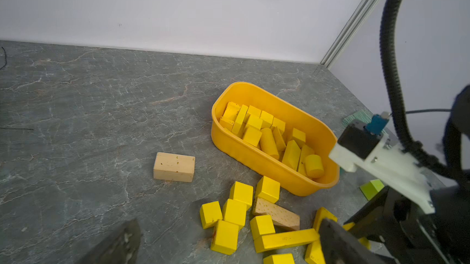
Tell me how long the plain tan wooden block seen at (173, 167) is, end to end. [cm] Approximately 5.9 centimeters.
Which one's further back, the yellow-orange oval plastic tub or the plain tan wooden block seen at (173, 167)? The yellow-orange oval plastic tub.
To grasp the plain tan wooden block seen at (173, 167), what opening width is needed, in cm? Approximately 3.9 centimeters.
